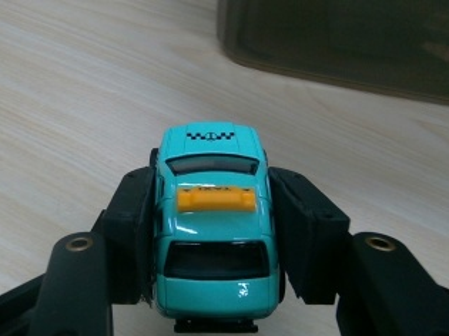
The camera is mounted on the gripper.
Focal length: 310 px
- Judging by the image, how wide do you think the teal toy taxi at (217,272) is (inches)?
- About 1.2in across.
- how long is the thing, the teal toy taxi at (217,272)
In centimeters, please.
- That's around 5.7cm.
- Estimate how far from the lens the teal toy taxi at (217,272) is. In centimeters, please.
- Somewhere near 7.6cm.
